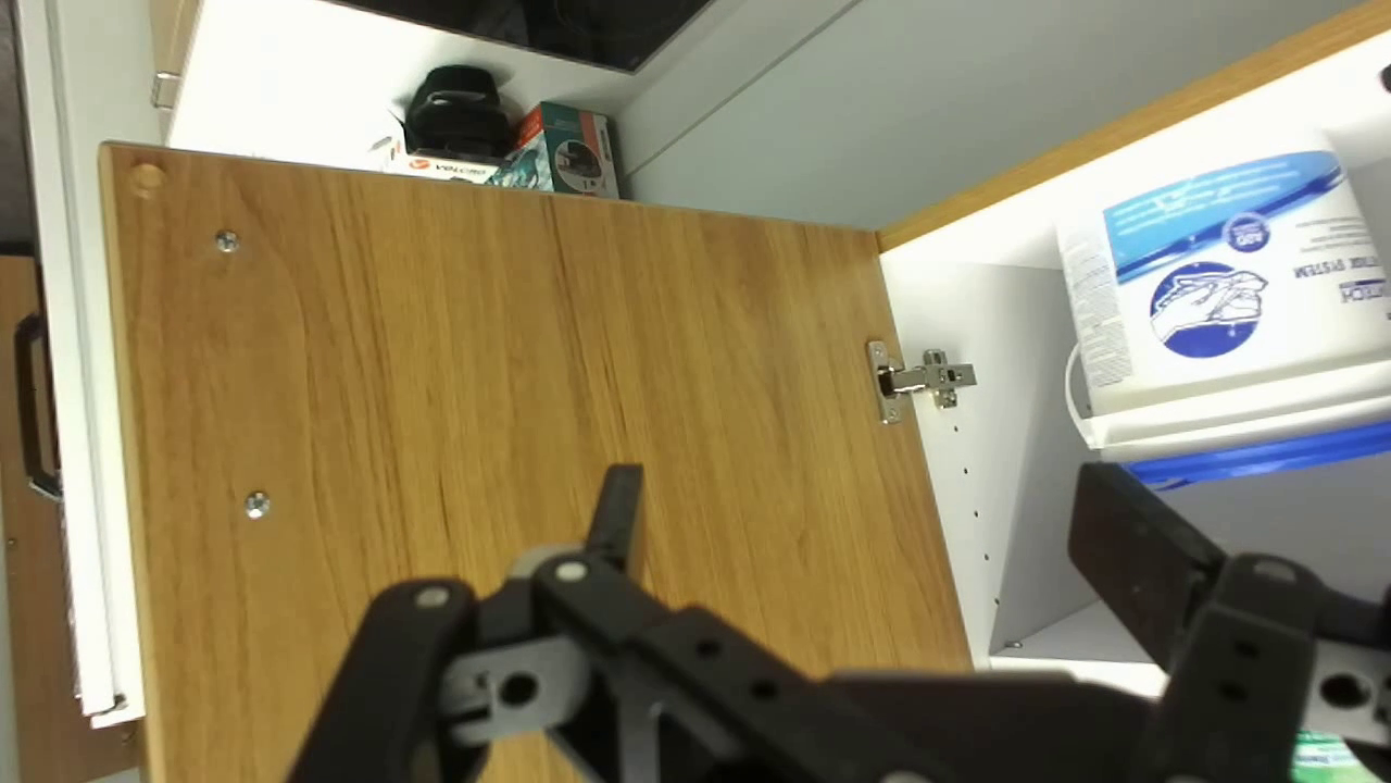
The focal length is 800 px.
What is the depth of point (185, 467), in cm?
27.9
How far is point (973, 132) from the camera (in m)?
0.88
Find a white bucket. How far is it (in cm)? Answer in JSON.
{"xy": [1224, 273], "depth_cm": 46.3}
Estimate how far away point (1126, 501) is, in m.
0.14
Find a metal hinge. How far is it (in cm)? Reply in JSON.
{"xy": [939, 376], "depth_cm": 58.5}
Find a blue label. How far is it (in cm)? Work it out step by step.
Location: (1214, 208)
Opposite edges: (1217, 171), (1235, 248)
Apparent size = sqrt((1235 - 1217)^2 + (248 - 171)^2) = 79 px
Actual size ≈ 4.7 cm
Distance from the camera = focal length * actual size / apparent size = 800 * 4.7 / 79 = 47.6 cm
